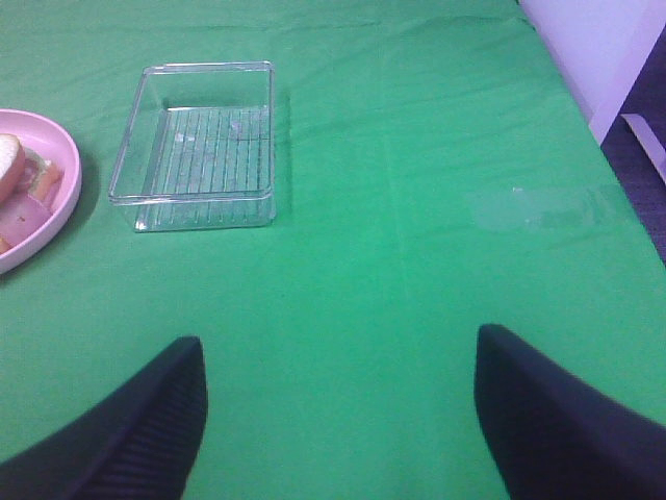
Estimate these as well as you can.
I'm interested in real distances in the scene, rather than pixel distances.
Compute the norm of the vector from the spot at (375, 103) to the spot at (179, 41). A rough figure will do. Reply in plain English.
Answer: Around 0.27 m, point to point.
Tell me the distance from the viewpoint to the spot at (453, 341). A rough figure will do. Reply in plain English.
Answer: Close to 0.39 m.
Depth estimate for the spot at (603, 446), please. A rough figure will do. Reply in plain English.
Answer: Depth: 0.07 m.
